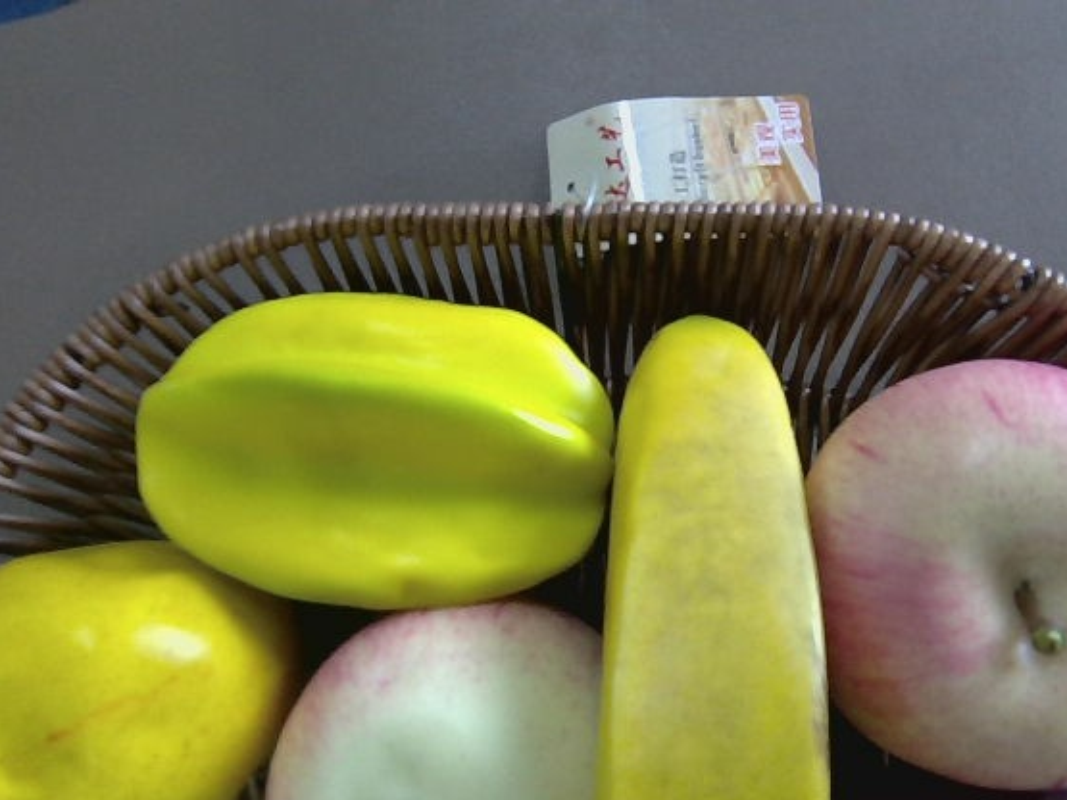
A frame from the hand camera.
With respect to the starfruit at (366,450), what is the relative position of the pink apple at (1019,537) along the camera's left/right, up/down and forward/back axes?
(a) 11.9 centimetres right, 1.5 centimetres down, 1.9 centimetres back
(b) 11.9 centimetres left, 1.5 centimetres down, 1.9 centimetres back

a

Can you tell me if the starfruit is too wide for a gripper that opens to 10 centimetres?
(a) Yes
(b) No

b

